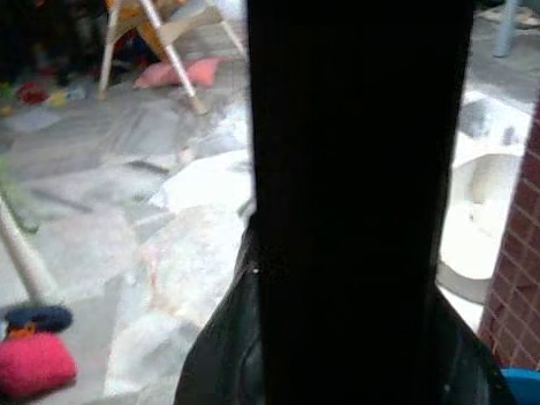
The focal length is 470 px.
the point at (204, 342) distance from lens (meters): 0.080
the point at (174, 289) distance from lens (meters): 1.193
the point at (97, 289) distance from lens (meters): 1.227
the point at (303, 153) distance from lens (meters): 0.058
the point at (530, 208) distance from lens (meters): 0.708
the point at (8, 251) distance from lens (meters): 1.061
